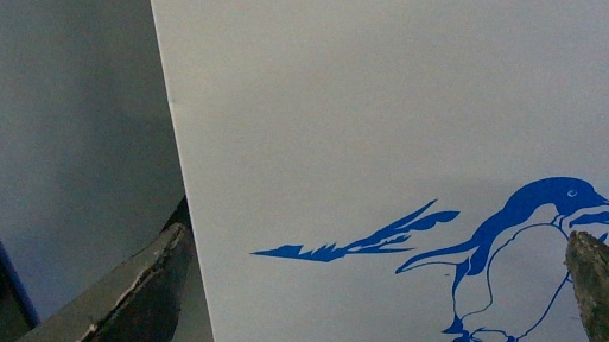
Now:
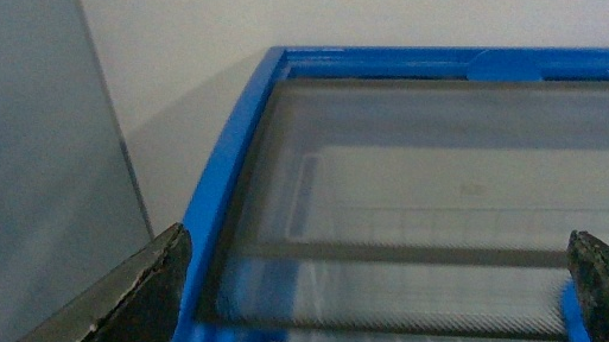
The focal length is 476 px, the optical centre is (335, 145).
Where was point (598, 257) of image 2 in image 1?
on the gripper
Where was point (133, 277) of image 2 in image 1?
on the gripper
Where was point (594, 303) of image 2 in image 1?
on the gripper
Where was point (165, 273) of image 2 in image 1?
on the gripper
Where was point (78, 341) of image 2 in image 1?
on the gripper
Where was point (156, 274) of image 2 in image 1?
on the gripper
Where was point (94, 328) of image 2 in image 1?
on the gripper
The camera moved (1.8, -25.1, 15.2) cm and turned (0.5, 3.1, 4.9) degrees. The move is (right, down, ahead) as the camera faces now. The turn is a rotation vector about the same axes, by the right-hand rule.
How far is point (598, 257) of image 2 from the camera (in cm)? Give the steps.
Match in image 1: it moves with the camera, so can't triangulate
Depth by eye ≈ 8.9 cm
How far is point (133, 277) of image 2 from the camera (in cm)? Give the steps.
Match in image 1: it moves with the camera, so can't triangulate
Depth by eye ≈ 7.9 cm
